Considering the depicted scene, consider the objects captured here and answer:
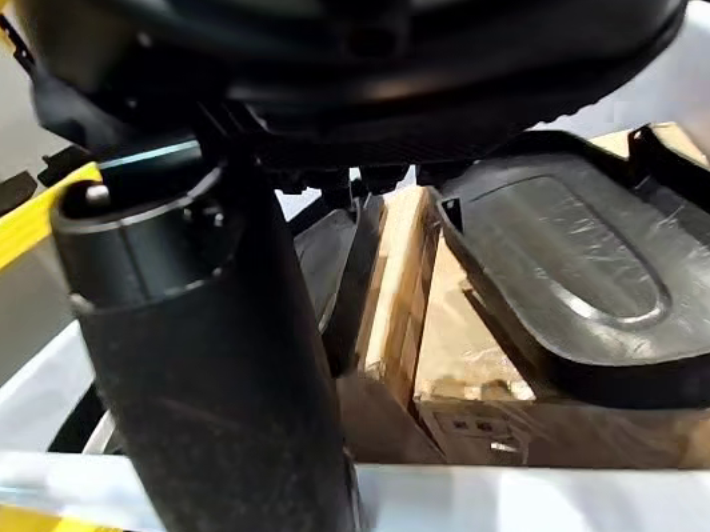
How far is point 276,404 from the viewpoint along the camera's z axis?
0.065m

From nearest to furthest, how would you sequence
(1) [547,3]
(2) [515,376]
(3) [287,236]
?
1. (1) [547,3]
2. (3) [287,236]
3. (2) [515,376]

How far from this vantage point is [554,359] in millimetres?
171

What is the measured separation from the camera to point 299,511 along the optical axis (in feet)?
0.240

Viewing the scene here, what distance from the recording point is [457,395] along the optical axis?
208mm

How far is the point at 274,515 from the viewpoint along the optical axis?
71 millimetres

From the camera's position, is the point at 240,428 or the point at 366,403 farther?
the point at 366,403

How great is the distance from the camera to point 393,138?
6.8 cm

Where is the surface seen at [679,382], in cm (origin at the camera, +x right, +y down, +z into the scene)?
(11.6, 4.2, 14.9)

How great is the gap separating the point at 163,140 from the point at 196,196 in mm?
11

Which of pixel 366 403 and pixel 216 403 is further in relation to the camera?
pixel 366 403

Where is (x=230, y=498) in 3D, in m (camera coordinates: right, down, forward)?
(-0.021, 0.039, 0.066)

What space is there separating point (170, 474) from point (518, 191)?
0.883 ft

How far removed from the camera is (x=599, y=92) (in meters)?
0.062

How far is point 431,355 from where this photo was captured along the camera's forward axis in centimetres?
23.1

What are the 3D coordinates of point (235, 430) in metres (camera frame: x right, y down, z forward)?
(-0.019, 0.026, 0.062)

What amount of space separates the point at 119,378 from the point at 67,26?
4.7cm

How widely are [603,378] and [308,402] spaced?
138 mm

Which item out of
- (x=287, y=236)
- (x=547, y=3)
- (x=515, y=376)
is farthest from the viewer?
(x=515, y=376)

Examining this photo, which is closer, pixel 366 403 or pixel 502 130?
pixel 502 130

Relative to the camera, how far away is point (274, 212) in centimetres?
6.6

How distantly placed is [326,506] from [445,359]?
0.157m

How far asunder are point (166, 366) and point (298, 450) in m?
0.028
